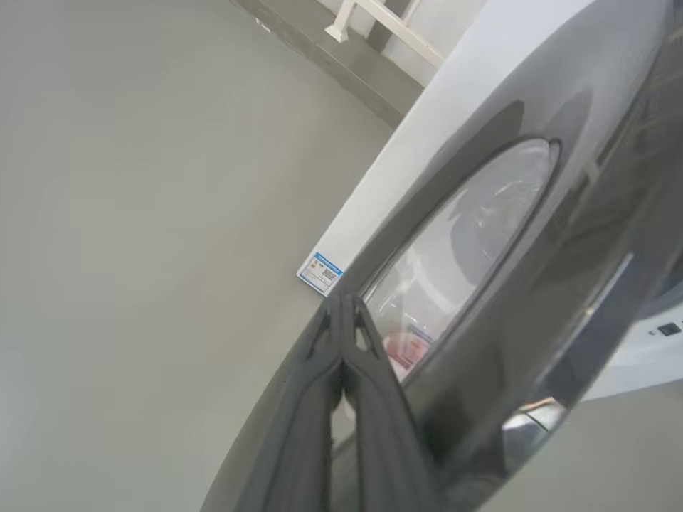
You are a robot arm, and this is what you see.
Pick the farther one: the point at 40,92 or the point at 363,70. point at 363,70
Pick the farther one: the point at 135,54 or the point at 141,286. point at 135,54
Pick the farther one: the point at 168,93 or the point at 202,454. point at 168,93
